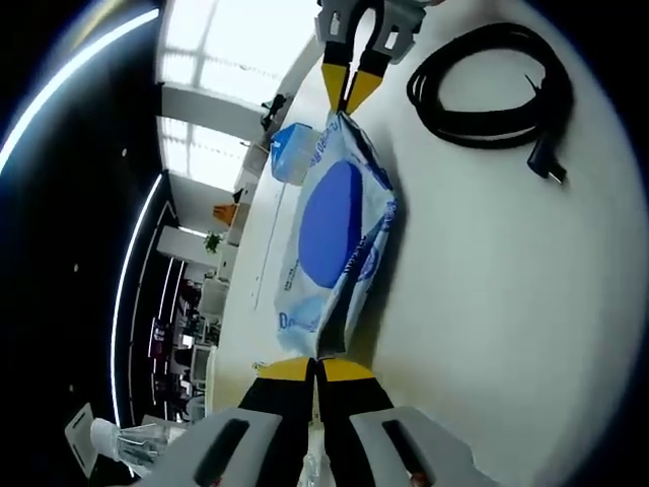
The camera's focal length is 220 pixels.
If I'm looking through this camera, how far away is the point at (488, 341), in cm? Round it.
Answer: I'd say 6 centimeters.
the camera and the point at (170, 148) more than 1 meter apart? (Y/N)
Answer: Y
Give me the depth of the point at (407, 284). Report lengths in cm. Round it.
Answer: 11 centimeters from the camera.
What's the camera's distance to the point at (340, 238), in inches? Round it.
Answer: About 6 inches from the camera.
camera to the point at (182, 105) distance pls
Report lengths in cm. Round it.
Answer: The point at (182, 105) sits about 197 centimeters away.
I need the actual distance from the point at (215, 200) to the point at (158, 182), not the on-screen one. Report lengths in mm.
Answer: 1417 millimeters
